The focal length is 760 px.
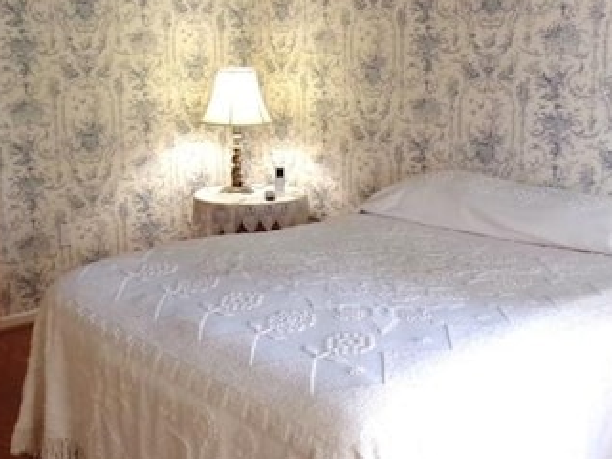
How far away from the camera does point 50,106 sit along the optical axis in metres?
3.49

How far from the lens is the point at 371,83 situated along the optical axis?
11.8 feet

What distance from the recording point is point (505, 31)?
304 centimetres

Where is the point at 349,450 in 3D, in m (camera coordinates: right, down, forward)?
(0.08, 0.41, 1.47)

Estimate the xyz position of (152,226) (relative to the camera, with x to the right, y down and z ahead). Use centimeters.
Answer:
(-82, -2, 402)

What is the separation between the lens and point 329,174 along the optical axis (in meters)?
3.88

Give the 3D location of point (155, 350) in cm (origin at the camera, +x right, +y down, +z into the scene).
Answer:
(-37, 30, 190)

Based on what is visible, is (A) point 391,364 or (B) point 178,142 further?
(B) point 178,142

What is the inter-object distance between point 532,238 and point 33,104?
2252 millimetres

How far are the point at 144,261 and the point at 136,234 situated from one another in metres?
1.58

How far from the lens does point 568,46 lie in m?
2.88

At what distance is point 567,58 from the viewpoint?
9.47ft

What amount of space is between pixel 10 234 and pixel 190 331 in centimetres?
192

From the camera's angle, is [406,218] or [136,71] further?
[136,71]

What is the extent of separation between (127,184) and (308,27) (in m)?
1.23

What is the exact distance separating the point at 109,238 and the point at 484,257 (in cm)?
204

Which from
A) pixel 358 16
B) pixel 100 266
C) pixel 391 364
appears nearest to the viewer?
pixel 391 364

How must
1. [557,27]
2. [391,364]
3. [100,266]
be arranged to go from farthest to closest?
[557,27]
[100,266]
[391,364]

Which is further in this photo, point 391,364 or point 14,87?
point 14,87

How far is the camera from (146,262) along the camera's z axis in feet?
7.87

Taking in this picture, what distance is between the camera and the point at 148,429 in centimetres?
192

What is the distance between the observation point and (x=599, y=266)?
2415 millimetres

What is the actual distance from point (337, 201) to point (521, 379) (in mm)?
2170
